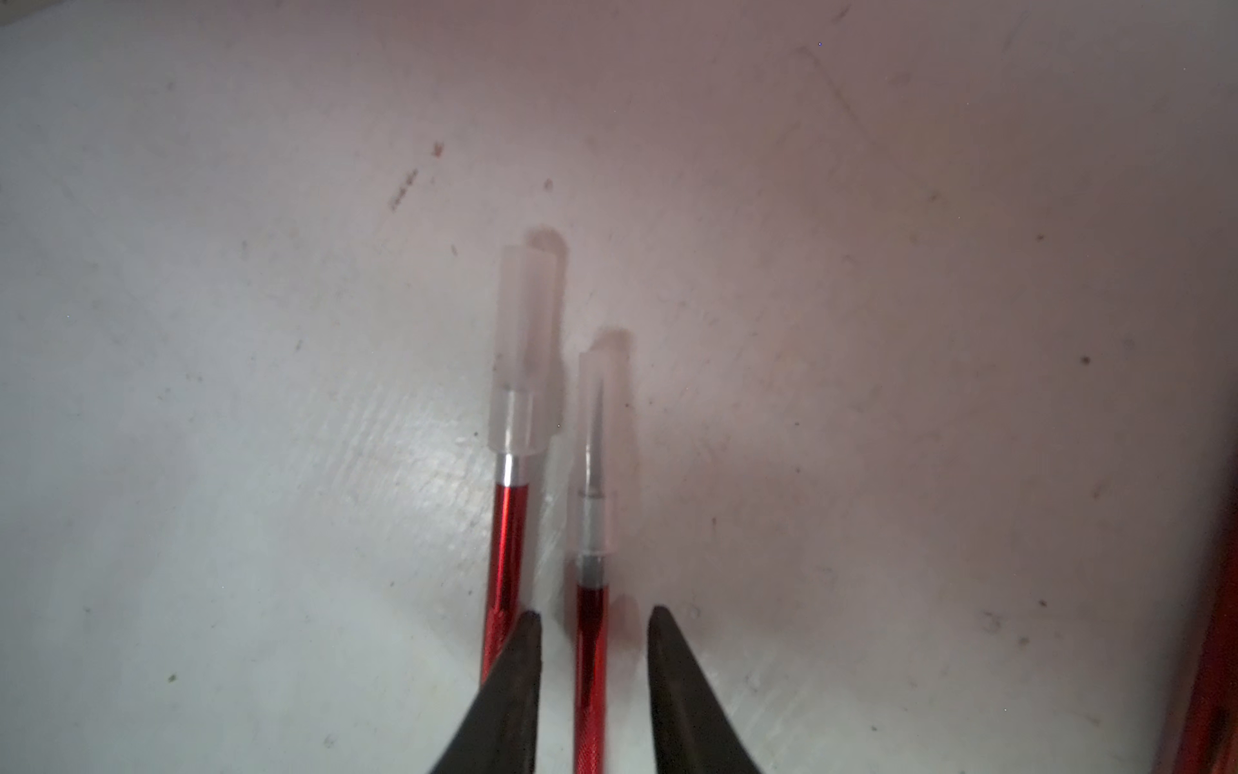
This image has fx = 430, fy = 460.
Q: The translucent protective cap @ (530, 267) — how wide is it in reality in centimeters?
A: 1.3 cm
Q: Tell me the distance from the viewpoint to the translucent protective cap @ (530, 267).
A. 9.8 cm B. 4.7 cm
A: A.
